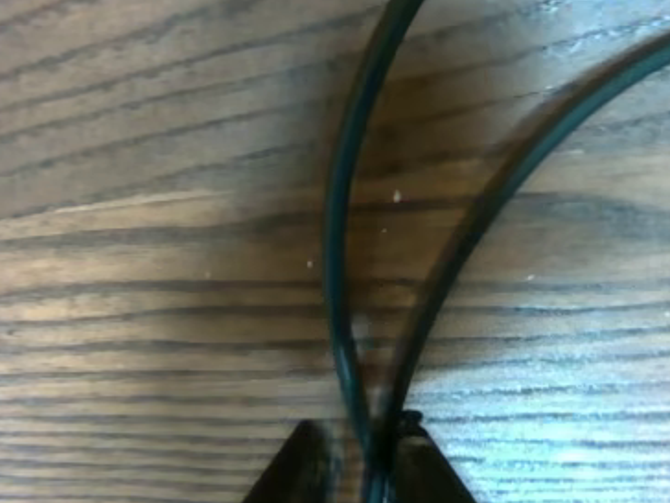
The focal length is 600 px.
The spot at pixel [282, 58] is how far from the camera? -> 3.7 in
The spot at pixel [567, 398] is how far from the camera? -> 4.1 in
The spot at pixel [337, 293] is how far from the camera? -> 4.1 in
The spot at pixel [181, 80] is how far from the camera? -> 3.9 in
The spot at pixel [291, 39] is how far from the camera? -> 3.7 in
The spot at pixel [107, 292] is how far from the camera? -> 4.5 in
